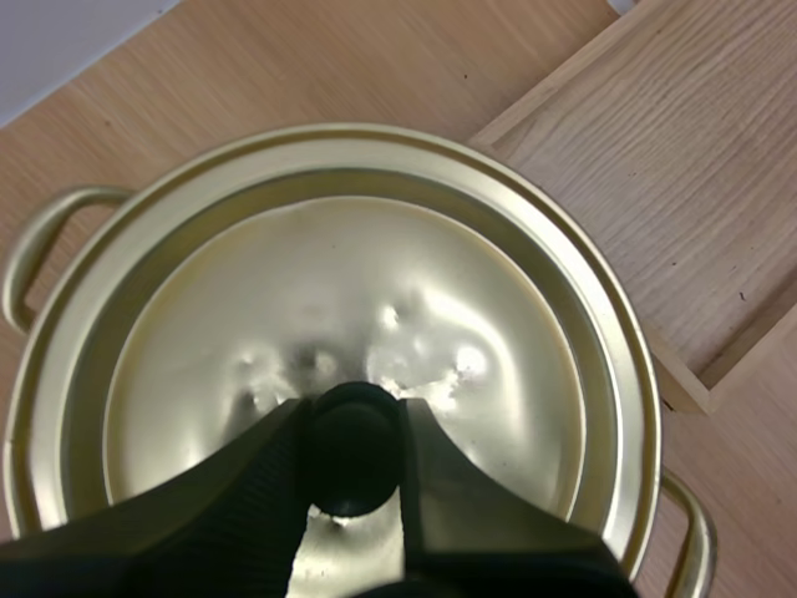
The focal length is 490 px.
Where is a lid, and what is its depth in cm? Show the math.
Pixel: (305, 261)
Opposite edges: (39, 317), (649, 361)
Apparent span = sqrt((649 - 39)**2 + (361 - 317)**2) = 612 px
True span ~ 16.0 cm
Distance = focal length * true span / apparent span = 490 * 16.0 / 612 = 12.8 cm
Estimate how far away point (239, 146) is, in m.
0.129
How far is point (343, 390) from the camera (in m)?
0.121
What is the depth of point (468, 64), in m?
0.241
